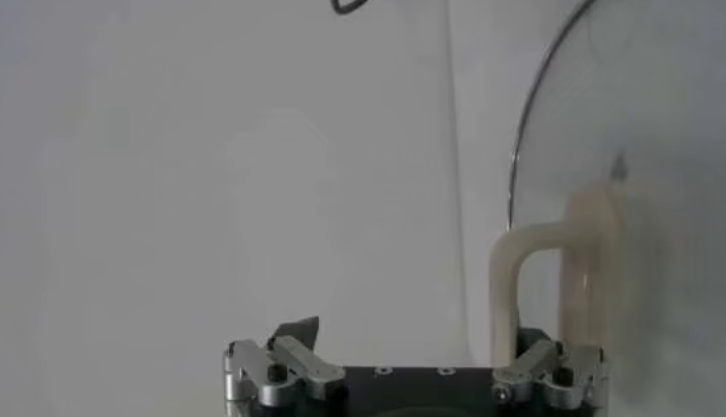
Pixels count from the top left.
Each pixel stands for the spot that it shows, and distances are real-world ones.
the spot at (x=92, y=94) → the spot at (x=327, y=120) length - 9 inches
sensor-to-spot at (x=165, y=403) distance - 20 inches
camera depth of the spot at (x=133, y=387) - 19 inches
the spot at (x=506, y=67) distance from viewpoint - 12 inches
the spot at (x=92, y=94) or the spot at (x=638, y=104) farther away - The spot at (x=92, y=94)
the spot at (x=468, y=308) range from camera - 19 inches
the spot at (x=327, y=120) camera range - 17 inches
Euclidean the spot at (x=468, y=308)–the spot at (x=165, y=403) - 14 inches
